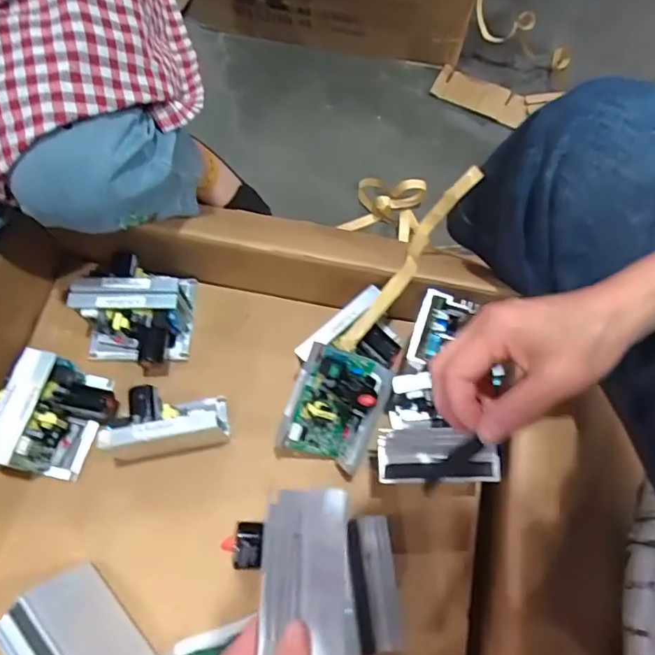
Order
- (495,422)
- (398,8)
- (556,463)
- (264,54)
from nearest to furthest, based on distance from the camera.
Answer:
(495,422)
(556,463)
(398,8)
(264,54)

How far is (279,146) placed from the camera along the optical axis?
3.082 ft

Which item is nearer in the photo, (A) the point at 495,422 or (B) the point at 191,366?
(A) the point at 495,422

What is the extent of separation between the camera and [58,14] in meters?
0.432

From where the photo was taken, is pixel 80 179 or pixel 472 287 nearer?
pixel 80 179

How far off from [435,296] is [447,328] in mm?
34

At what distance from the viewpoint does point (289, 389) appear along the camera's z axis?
611 mm

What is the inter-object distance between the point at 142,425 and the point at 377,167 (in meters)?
0.617

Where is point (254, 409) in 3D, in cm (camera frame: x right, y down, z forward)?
(-8.2, 9.3, 60.3)

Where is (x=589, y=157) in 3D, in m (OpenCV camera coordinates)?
(0.203, -0.132, 0.401)

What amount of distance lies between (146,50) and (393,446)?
0.429 m

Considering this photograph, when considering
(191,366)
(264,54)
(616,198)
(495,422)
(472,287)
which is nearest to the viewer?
(495,422)

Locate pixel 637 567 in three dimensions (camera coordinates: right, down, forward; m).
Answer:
(0.298, 0.230, 0.498)

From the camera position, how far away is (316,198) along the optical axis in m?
0.995

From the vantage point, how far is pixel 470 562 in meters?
0.532

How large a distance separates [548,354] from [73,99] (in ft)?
1.329

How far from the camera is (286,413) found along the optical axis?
21.25 inches

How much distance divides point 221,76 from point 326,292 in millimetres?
587

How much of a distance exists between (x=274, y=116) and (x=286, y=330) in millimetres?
498

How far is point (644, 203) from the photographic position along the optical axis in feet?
1.263

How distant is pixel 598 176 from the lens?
40.2 cm

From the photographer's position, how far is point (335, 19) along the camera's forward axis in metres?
0.914

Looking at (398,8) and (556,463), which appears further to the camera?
(398,8)
